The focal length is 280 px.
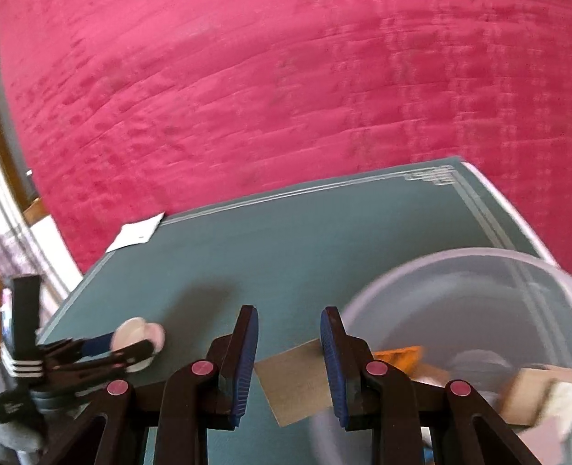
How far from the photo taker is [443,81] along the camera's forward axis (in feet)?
1.28

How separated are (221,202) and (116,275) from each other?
0.860ft

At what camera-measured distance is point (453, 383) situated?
0.214 feet

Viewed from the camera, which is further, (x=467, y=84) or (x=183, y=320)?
(x=467, y=84)

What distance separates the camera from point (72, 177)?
64.5 centimetres

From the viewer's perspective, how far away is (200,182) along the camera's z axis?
1.898ft

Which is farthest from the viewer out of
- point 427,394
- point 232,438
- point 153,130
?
point 153,130

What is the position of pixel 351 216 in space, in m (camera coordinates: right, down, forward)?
(0.090, -0.023, 0.385)

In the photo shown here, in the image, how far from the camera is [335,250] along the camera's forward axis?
0.33m

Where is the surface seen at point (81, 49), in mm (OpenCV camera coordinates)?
(-500, -453, 448)

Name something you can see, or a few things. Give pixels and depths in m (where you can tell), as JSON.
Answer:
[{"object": "flat brown cardboard box", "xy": [296, 384], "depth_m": 0.110}, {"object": "clear plastic tub", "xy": [475, 258]}]

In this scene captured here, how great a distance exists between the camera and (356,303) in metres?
0.21

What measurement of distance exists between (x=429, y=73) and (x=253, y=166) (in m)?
0.38

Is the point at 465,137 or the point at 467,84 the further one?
the point at 465,137

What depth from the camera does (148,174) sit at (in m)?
0.59

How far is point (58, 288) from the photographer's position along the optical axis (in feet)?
5.12

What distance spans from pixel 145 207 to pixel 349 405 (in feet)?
2.24

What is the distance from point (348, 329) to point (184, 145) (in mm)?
503
